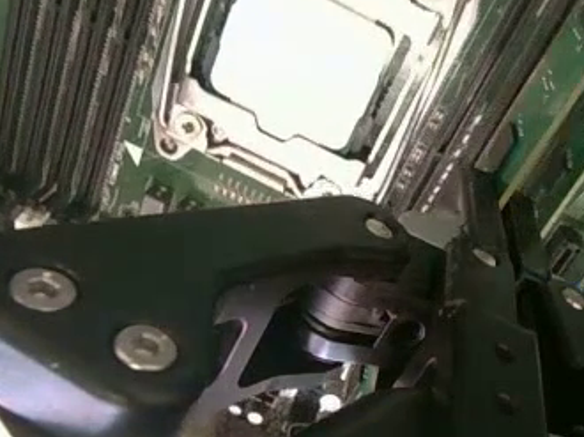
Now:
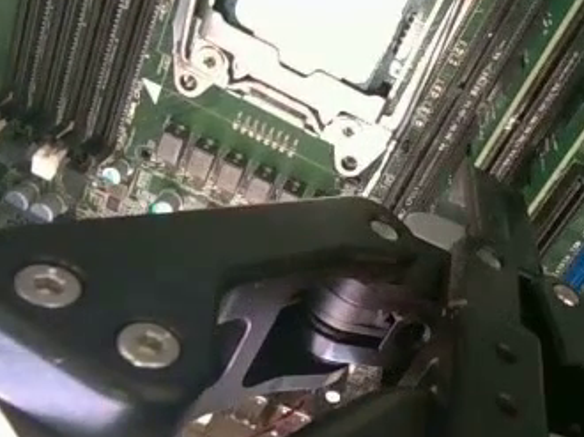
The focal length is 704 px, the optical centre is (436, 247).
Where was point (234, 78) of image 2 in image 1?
[213, 143]
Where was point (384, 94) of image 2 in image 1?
[364, 158]
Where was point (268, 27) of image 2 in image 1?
[244, 93]
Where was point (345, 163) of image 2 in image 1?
hidden
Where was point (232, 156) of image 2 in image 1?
hidden
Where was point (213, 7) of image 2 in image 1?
[189, 74]
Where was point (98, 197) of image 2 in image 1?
hidden
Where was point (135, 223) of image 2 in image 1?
on the gripper
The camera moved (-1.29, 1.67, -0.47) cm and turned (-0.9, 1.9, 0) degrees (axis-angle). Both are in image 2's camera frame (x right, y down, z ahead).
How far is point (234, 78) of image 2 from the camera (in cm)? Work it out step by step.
Same point in image 1: (213, 143)
Lens distortion: small
Corrected for the turn = (213, 143) rotated by (0.9, -1.9, 0) degrees = (186, 130)
Disparity in y = 130 − 78 = 52 px
Pixels from centre = 130 − 247 = -117 px
Depth = (focal length × move down − pixels from centre × move ahead) ÷ disparity = (704 × 1.67 − (-117) × (-0.47)) ÷ 52 = (1175.68 − 54.99) ÷ 52 = 1120.69 ÷ 52 = 21.6 cm
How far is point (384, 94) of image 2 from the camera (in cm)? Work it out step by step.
Same point in image 1: (364, 158)
Lens distortion: small
Corrected for the turn = (364, 158) rotated by (0.9, -1.9, 0) degrees = (340, 146)
Disparity in y = 146 − 94 = 52 px
Pixels from centre = 146 − 247 = -101 px
Depth = (focal length × move down − pixels from centre × move ahead) ÷ disparity = (704 × 1.67 − (-101) × (-0.47)) ÷ 52 = (1175.68 − 47.47) ÷ 52 = 1128.21 ÷ 52 = 21.7 cm
